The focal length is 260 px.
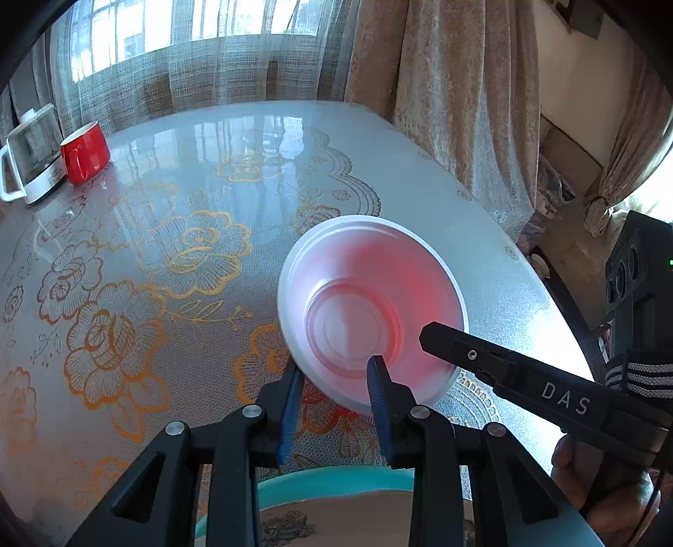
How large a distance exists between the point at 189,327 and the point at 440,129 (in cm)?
78.7

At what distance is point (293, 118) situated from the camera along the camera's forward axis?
1.367 ft

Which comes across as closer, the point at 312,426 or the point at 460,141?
the point at 312,426

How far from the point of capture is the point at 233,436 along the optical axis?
0.208 ft

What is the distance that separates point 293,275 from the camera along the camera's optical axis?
139 millimetres

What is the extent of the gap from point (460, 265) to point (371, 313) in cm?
13.6

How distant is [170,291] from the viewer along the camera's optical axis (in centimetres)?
18.0

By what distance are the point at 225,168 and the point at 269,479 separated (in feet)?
1.099

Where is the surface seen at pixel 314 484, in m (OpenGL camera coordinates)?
(-0.011, -0.105, -0.114)

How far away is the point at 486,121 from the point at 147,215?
1.027 m

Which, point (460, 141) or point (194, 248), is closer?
point (194, 248)

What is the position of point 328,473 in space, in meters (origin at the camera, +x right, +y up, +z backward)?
(-0.004, -0.100, -0.119)

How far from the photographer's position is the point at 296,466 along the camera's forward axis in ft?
0.429

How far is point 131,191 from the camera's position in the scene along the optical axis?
9.50 inches

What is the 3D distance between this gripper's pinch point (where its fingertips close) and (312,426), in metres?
0.054

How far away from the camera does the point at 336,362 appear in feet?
0.538

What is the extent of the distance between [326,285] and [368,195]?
6.66 inches

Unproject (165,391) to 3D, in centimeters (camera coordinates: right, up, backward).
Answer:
(-11.5, -6.7, -13.8)

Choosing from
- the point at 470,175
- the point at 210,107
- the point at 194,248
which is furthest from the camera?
the point at 470,175

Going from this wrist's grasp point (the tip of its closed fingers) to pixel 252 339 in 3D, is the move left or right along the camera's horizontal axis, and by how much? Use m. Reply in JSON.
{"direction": "left", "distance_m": 0.058}

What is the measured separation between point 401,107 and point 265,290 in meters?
0.768

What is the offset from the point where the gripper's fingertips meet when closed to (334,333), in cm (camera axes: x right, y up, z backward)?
(0.0, 0.7, -4.2)

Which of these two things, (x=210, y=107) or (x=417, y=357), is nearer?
(x=417, y=357)

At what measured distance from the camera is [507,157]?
781mm

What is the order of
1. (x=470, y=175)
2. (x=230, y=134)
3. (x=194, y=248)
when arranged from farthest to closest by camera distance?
(x=470, y=175) → (x=230, y=134) → (x=194, y=248)

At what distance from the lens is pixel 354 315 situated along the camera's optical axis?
0.182 meters

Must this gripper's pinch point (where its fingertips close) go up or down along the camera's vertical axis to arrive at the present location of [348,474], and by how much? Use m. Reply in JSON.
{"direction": "down", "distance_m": 0.067}
